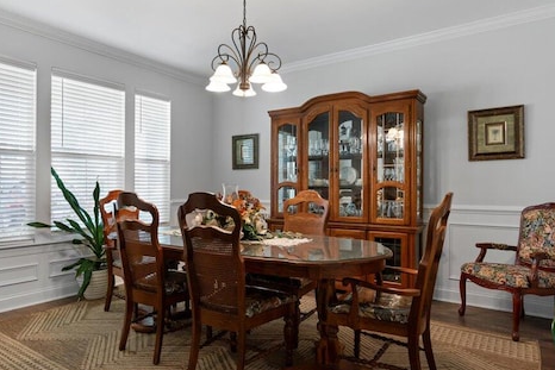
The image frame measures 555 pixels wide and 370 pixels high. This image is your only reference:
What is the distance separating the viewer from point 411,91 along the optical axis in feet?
13.5

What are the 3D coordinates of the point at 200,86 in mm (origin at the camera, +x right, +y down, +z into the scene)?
(-1043, -1331, 5724)

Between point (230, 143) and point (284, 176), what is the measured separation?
130cm

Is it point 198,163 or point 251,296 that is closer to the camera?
point 251,296

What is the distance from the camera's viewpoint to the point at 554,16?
3806mm

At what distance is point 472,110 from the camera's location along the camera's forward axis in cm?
416

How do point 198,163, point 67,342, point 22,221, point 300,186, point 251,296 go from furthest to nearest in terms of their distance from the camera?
point 198,163, point 300,186, point 22,221, point 67,342, point 251,296

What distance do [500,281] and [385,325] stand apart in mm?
1560

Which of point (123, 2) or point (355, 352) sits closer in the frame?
point (355, 352)

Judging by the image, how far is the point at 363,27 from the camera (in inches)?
162

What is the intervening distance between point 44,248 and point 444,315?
3670mm

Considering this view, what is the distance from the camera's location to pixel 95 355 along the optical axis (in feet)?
8.99

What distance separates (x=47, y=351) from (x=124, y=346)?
522 mm

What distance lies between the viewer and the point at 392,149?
416 centimetres

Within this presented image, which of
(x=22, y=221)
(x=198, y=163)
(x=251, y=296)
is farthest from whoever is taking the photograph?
(x=198, y=163)

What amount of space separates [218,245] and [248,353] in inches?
39.7

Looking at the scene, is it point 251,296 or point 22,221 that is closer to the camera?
point 251,296

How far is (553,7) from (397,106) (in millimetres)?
1425

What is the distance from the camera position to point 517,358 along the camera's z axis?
2.91 meters

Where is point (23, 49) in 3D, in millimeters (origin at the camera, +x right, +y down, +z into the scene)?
(-2310, -1233, 3720)

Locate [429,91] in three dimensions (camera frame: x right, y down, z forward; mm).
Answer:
(1481, -927, 4385)

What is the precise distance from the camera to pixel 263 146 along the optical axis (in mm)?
5462

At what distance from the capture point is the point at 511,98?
3992 millimetres
